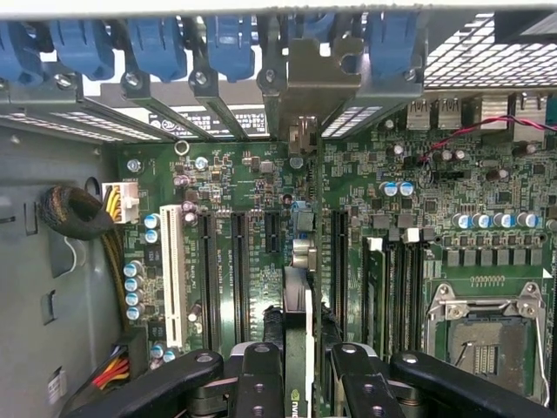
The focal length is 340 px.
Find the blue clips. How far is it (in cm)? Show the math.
Pixel: (157, 44)
Edge pixels: (134, 53), (181, 41)
Size in pixels = √((181 − 134)² + (53 − 41)²) = 49 px
Physical size ≈ 1.2 cm
Depth = focal length × physical size / size in pixels = 340 × 1.2 / 49 = 8.3 cm
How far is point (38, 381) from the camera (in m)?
0.151
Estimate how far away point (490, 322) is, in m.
0.217
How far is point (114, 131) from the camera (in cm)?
15.8
